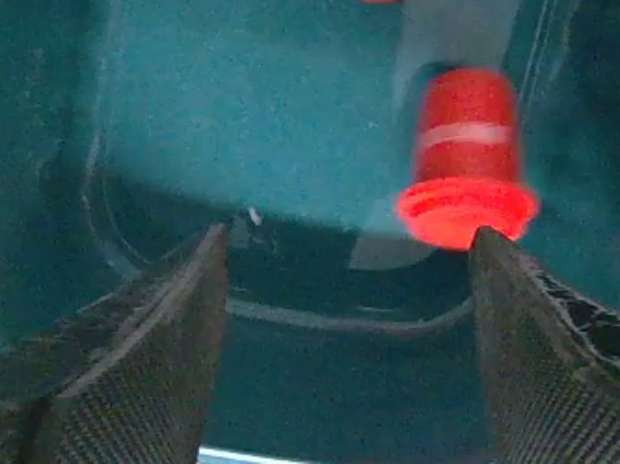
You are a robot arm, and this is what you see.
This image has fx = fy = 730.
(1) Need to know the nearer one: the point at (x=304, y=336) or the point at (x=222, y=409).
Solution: point at (x=222, y=409)
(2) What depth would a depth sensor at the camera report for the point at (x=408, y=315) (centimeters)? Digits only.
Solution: 23.7
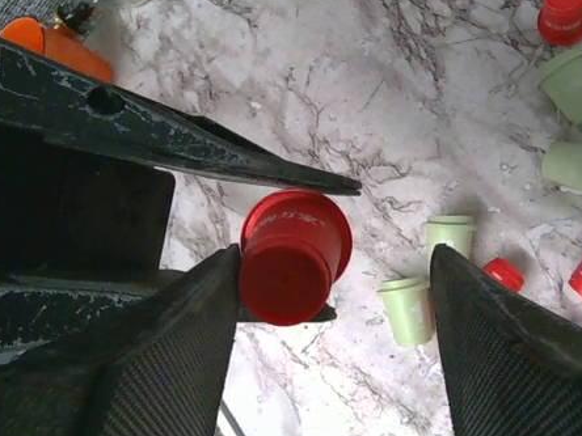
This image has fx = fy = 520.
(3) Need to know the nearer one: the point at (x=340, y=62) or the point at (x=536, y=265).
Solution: point at (x=536, y=265)
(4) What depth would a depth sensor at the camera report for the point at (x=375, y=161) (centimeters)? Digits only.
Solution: 38.9
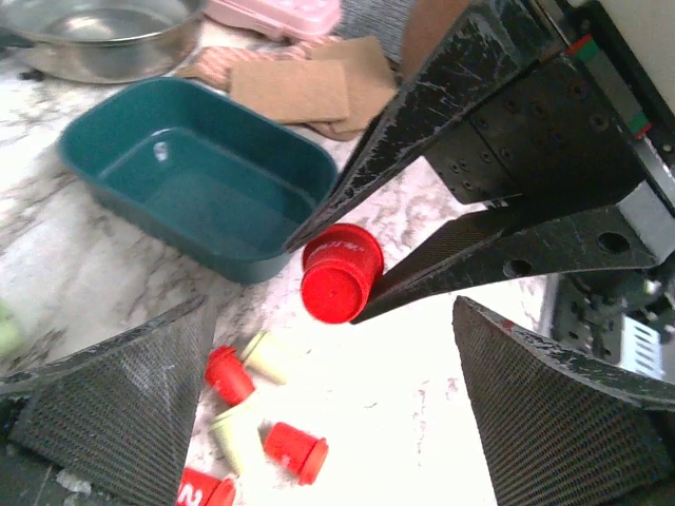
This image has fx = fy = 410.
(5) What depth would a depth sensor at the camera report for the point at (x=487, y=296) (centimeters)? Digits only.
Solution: 43.4
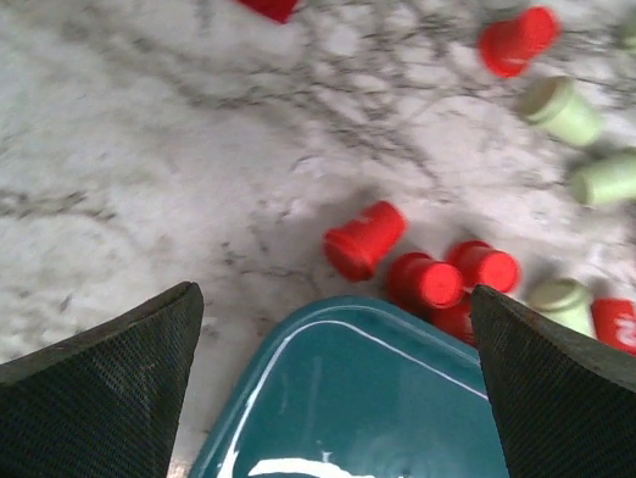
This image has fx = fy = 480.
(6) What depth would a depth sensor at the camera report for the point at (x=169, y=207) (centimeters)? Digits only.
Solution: 27.5
